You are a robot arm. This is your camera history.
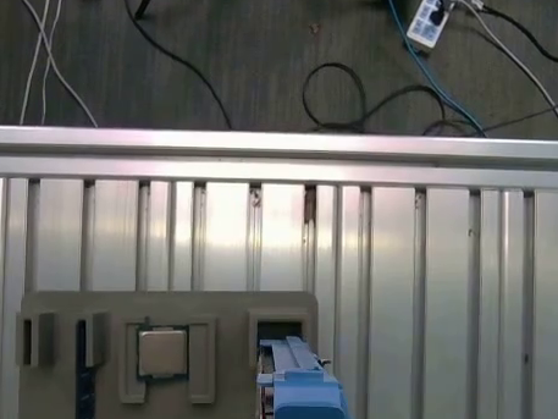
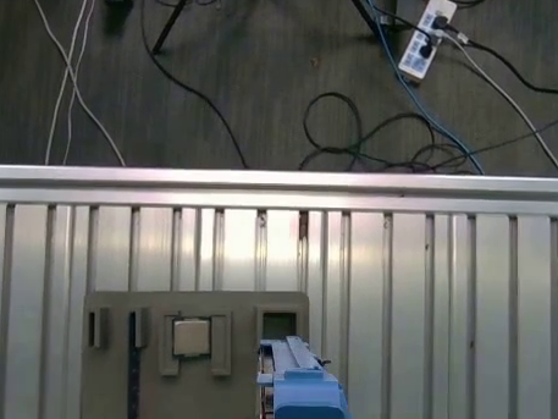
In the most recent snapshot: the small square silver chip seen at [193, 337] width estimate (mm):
32
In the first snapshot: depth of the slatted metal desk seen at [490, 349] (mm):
348
